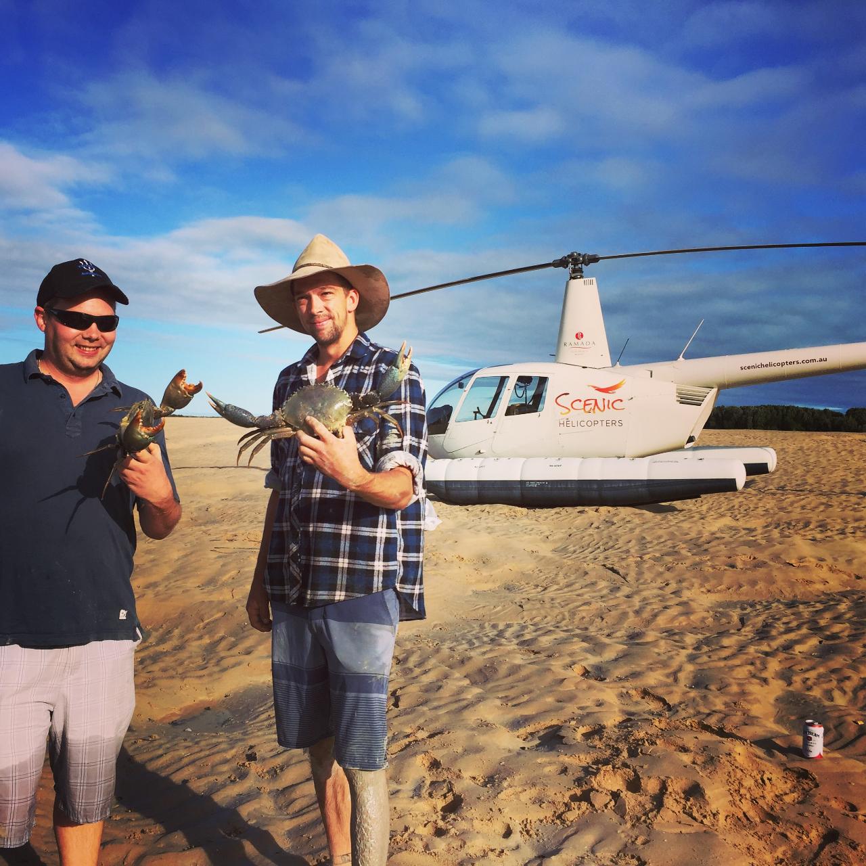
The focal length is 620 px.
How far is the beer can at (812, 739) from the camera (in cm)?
348.4
